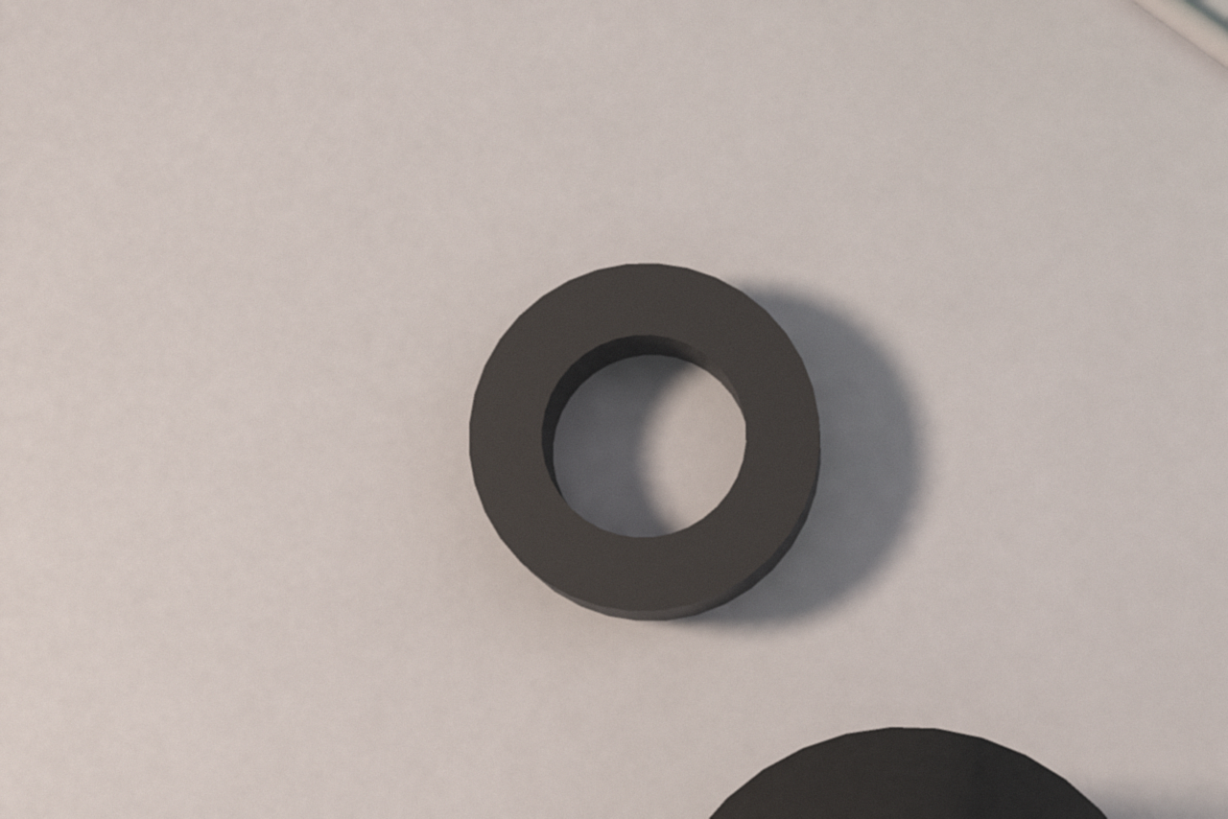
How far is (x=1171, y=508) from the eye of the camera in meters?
0.490

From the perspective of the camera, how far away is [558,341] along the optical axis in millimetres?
482

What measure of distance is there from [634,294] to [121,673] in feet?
0.343

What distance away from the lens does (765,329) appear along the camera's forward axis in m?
0.480

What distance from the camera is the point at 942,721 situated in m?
0.487

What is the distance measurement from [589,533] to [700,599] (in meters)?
0.020

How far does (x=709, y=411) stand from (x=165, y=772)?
106 mm

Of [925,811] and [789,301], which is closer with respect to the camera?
[925,811]

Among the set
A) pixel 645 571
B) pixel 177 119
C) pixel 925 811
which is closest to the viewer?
pixel 925 811

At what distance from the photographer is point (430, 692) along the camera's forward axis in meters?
0.494

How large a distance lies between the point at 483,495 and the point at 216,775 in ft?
0.214

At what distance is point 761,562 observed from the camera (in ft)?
1.556

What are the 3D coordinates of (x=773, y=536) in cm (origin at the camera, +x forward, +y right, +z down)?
(47.5, 2.5, 2.0)

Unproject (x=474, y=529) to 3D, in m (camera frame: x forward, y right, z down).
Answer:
(0.498, -0.023, 0.020)

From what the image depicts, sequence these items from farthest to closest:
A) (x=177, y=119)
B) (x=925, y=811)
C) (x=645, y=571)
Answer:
(x=177, y=119), (x=645, y=571), (x=925, y=811)

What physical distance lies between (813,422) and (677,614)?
38 mm

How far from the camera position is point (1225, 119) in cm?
49.8

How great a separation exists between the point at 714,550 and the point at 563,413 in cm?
4.0

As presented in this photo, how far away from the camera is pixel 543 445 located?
482 millimetres

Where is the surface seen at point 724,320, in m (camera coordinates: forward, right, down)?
(0.480, 0.017, -0.014)

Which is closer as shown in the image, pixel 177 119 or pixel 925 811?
pixel 925 811

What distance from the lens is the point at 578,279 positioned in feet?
1.585
